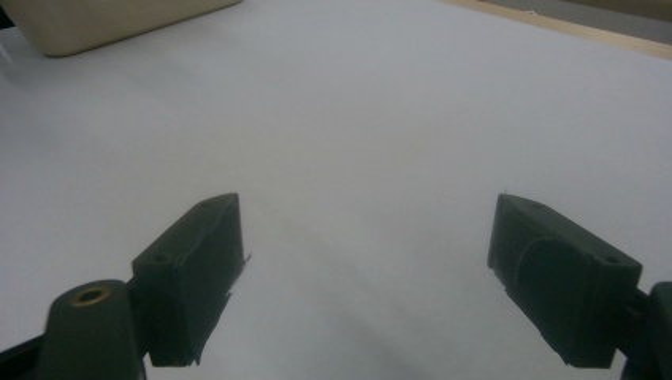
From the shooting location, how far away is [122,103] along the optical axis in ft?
0.96

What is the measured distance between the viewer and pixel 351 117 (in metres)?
0.27

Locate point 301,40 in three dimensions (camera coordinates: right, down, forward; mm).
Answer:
(-36, -160, 367)

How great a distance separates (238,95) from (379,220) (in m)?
0.17

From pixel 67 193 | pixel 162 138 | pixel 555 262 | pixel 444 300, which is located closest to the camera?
pixel 555 262

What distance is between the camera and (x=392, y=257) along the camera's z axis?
0.18 meters

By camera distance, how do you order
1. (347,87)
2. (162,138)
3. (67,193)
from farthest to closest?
(347,87), (162,138), (67,193)

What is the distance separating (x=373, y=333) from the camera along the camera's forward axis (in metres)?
0.15

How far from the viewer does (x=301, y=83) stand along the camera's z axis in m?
0.31

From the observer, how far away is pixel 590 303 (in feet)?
0.21

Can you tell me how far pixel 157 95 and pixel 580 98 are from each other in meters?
0.35

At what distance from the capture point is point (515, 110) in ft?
0.89

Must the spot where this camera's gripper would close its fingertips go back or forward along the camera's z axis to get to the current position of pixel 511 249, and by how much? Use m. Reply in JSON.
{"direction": "back", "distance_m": 0.028}

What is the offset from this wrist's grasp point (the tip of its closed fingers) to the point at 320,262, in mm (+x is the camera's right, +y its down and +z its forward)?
(-16, 31, 69)

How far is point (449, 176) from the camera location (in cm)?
22.2

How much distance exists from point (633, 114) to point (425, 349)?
255 millimetres

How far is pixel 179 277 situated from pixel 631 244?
0.731 ft

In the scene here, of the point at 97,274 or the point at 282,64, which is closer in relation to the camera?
the point at 97,274

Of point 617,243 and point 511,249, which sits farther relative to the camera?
point 617,243

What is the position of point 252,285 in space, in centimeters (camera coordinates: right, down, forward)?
(-4.1, 4.8, 17.3)

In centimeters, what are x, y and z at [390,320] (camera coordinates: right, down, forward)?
(2.5, 6.0, 15.9)

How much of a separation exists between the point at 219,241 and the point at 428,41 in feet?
1.14

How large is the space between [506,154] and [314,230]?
143 millimetres

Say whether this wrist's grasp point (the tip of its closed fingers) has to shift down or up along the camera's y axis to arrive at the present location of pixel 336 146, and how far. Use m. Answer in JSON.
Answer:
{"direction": "up", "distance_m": 0.038}

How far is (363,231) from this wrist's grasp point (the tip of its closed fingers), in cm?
8.4

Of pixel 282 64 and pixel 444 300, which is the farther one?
pixel 282 64

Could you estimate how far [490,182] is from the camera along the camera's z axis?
0.714 feet
